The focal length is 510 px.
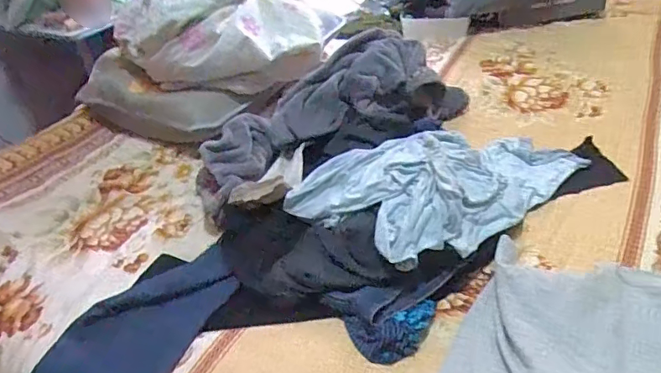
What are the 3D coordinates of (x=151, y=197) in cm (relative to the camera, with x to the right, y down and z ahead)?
(-35.5, 2.1, 101.8)

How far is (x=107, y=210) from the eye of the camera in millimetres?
993

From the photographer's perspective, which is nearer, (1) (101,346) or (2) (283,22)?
(1) (101,346)

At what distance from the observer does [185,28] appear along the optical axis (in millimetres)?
1103

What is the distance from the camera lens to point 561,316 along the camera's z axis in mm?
699

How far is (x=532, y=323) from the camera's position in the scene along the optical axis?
2.302ft

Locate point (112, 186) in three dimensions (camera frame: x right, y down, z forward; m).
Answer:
(-0.444, 0.001, 1.047)

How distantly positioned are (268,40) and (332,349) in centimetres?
71.4

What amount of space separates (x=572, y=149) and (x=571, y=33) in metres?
0.571

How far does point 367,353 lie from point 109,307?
1.313 ft

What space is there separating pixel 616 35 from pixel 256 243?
1.146 m

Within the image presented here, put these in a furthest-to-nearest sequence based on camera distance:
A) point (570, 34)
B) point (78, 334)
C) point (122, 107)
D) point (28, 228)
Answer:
point (570, 34) > point (122, 107) > point (28, 228) > point (78, 334)

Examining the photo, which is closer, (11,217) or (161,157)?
(11,217)

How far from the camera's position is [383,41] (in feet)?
3.645

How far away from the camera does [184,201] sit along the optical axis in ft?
3.314

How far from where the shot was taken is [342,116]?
3.468 ft

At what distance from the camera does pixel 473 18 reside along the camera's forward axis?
4.730 ft

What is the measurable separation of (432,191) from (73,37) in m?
1.531

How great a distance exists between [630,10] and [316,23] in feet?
3.133

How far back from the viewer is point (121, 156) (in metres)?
1.191

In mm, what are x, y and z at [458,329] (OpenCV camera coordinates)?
(179, 201, 720)

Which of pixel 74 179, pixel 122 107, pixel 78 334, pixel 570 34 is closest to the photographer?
pixel 78 334

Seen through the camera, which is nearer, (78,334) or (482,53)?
(78,334)
